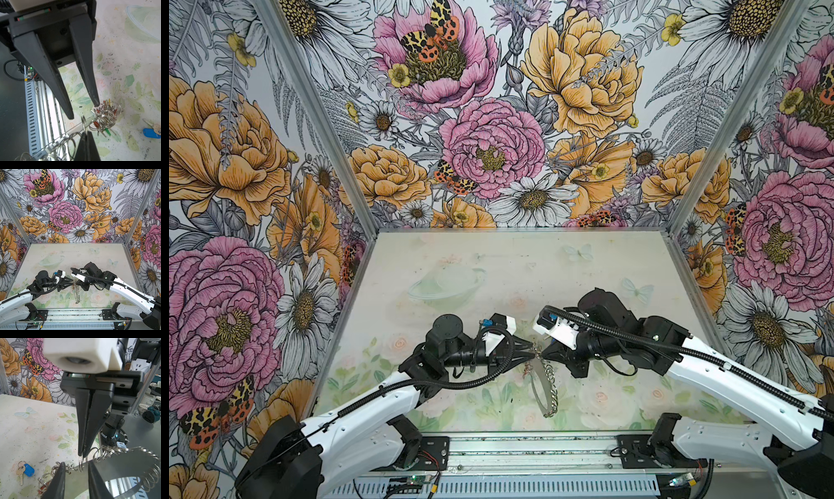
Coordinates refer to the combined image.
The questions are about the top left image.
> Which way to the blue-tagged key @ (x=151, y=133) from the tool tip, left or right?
Right
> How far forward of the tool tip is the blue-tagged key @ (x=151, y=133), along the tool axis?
106 mm
